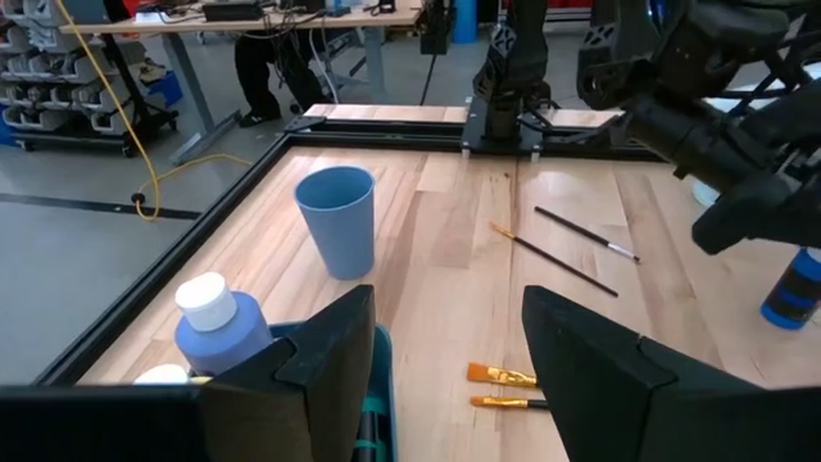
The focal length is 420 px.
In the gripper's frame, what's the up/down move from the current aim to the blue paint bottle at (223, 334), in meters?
down: 0.078 m
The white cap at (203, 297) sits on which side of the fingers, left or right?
left
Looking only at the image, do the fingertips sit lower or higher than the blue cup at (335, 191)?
lower
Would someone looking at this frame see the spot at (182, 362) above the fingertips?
no
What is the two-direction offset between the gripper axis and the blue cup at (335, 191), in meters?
left: 0.097 m, down: 0.055 m
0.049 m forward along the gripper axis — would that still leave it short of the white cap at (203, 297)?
yes
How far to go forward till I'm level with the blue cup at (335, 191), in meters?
0.344 m
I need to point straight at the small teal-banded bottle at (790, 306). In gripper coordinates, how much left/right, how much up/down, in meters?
right: 0.327 m, down: 0.131 m
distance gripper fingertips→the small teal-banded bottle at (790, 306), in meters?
0.421 m
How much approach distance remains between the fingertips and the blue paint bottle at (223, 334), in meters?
0.105 m
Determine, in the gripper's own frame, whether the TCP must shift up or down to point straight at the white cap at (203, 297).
down
